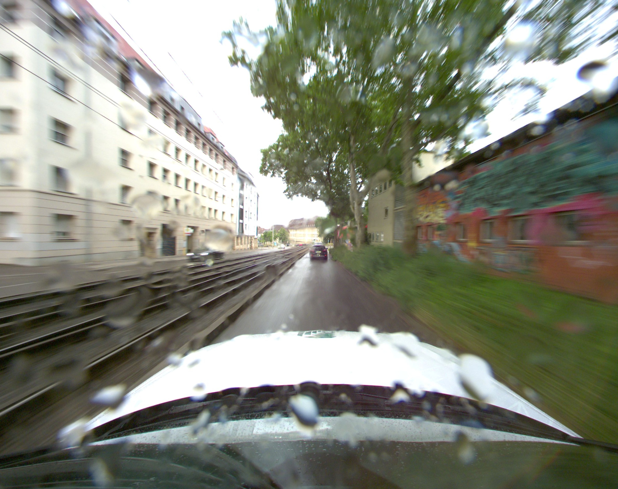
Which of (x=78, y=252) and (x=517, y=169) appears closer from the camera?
(x=517, y=169)

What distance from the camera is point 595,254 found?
215 inches

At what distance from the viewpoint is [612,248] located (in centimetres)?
517

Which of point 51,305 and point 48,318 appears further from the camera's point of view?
point 51,305

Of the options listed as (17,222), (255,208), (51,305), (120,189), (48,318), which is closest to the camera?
(48,318)

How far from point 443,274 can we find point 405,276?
89 centimetres

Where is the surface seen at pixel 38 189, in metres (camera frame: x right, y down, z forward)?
(-15.97, -3.08, 13.41)

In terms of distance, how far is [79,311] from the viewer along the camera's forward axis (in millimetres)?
5069

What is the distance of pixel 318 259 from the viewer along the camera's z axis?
23689 millimetres

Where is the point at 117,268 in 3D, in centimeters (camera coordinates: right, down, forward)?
(-1295, 163, 1529)

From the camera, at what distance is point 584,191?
569 cm

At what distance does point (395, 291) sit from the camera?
491 cm

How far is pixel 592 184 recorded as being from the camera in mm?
5539

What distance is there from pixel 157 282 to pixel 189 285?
1.13m

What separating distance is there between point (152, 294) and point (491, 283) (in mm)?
8784

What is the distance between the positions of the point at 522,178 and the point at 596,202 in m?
2.21

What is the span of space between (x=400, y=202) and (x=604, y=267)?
62.4ft

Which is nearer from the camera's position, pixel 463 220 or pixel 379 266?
pixel 379 266

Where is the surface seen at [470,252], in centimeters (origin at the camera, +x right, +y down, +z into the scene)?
(671, 37, 991)

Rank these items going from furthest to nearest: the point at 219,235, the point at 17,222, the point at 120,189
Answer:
the point at 219,235 → the point at 120,189 → the point at 17,222

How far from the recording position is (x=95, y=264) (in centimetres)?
1579

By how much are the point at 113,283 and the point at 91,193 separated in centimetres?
1283

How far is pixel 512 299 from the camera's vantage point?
10.0ft
